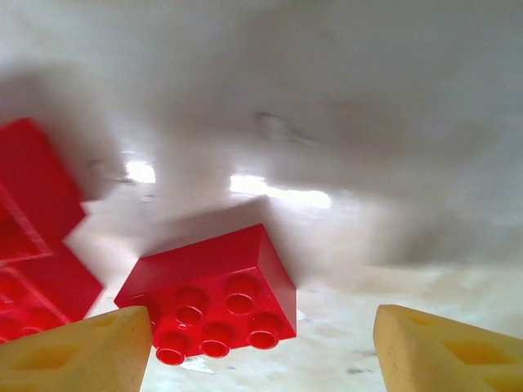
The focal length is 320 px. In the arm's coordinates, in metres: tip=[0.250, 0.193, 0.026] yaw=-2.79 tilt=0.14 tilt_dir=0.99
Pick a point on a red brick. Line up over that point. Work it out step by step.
Red brick: at (214, 298)
Where the gripper would land: (263, 320)
Gap right in the image: about -0.014 m
Gap up in the image: about 0.004 m
Image right, in the arm's axes = (cos(yaw), sin(yaw)) = (cos(-2.79), sin(-2.79)) = (-0.939, -0.344)
Image up, in the arm's axes = (-sin(yaw), cos(yaw)) = (0.344, -0.939)
Move = gap right * image right + gap up * image up = -0.014 * (-0.939, -0.344) + 0.004 * (0.344, -0.939) = (0.015, 0.001) m
Target = tip + move = (0.250, 0.193) + (0.015, 0.001) = (0.265, 0.194) m
Length of the move = sqrt(0.015^2 + 0.001^2) = 0.015 m
Lined up already (within 0.02 m)? 0.015 < 0.02, so yes
